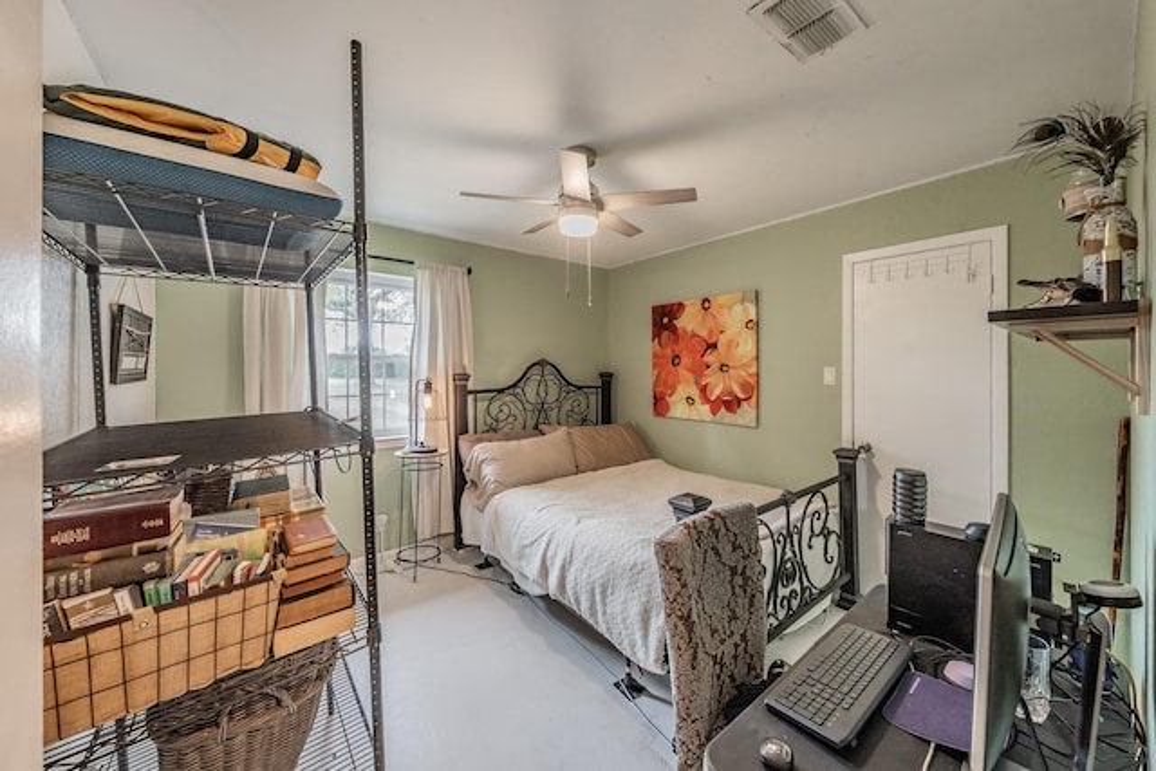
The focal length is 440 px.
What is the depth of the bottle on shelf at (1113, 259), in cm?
95.4
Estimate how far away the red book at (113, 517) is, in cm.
79.9
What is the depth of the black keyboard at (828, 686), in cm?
95.5
